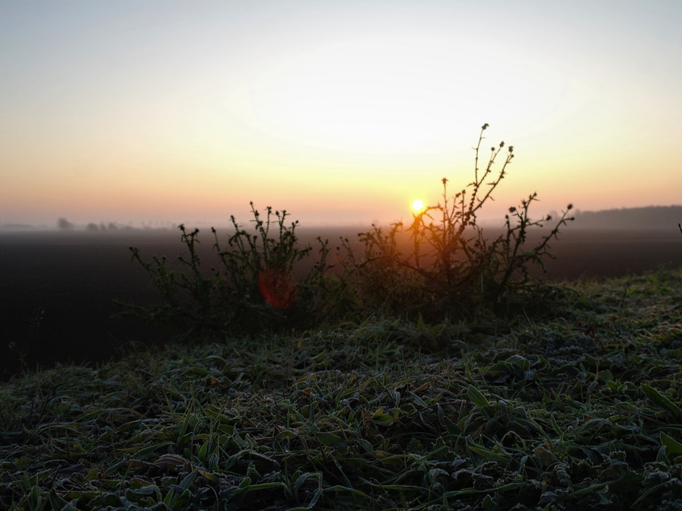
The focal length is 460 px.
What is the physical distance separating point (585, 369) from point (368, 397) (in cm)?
155

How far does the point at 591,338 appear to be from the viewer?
3.53 meters

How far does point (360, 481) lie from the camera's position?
2.07 m

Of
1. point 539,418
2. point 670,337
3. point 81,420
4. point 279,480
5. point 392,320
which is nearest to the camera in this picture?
point 279,480

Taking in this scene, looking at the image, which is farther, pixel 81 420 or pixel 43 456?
pixel 81 420

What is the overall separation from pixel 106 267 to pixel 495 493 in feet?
69.3

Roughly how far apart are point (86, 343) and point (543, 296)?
233 inches

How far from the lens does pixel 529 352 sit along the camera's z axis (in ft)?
11.1

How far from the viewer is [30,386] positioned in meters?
3.57

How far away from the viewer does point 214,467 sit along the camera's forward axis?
2102 millimetres

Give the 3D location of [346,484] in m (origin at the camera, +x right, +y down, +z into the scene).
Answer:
(0.03, 1.01, 2.02)

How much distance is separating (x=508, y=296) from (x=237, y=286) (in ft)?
9.61

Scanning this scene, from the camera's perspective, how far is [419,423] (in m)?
2.45

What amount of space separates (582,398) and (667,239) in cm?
5637

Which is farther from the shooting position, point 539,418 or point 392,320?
point 392,320

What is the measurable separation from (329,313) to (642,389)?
3368 mm

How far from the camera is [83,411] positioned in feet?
9.78

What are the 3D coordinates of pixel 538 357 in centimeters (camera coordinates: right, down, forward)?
(136, 71, 311)

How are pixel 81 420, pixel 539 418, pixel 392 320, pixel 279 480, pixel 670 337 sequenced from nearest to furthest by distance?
pixel 279 480 → pixel 539 418 → pixel 81 420 → pixel 670 337 → pixel 392 320

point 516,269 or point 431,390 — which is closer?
point 431,390

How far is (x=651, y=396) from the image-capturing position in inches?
96.5

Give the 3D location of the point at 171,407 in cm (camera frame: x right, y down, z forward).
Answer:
(-101, 91, 278)

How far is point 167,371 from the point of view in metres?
3.62
